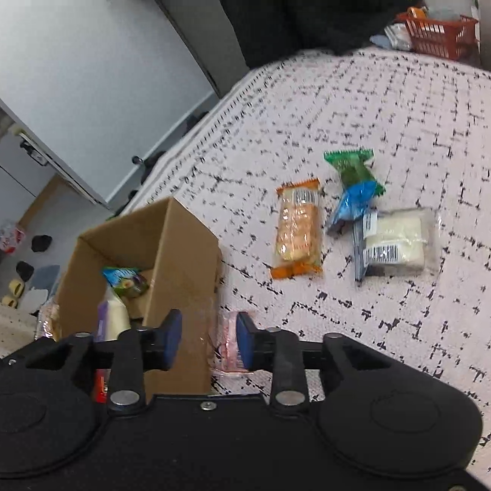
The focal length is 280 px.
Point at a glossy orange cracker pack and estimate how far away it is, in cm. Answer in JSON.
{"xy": [297, 254], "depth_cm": 24.1}
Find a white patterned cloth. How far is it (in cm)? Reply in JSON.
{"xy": [430, 116], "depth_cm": 24.4}
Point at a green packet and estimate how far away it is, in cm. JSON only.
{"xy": [348, 162], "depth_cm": 24.2}
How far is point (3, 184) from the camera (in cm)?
188.6
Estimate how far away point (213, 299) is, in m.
0.26
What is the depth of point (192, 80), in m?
1.39
